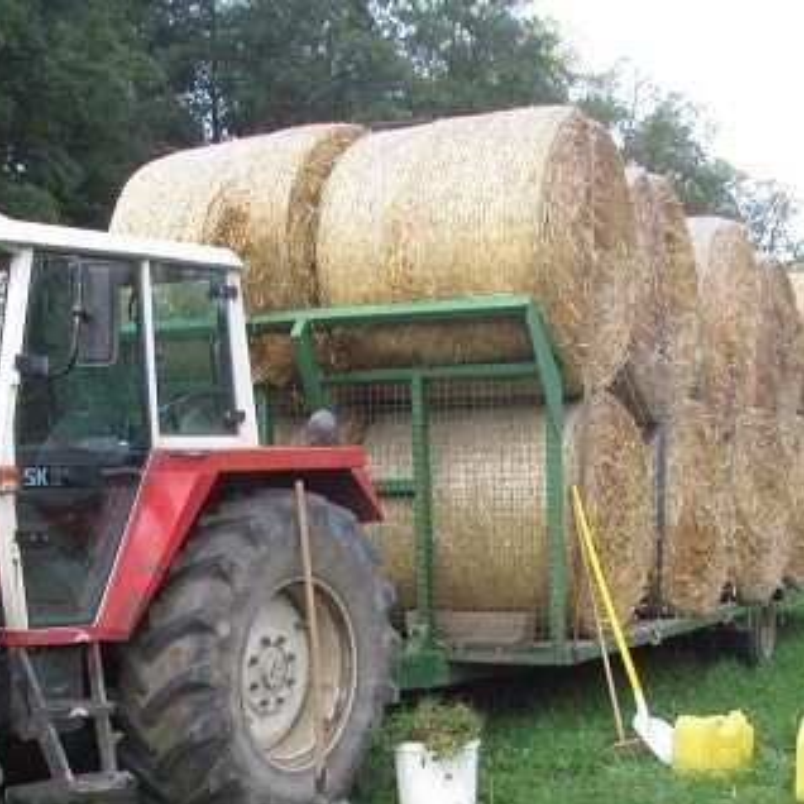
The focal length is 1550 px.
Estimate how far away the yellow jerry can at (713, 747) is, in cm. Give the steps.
Opposite edges: (673, 743), (755, 743)
Physical span ≈ 37.5 cm
Apparent span = 755 - 673 = 82 px
Distance = focal length · physical span / apparent span = 1550 · 37.5 / 82 = 708.8 cm
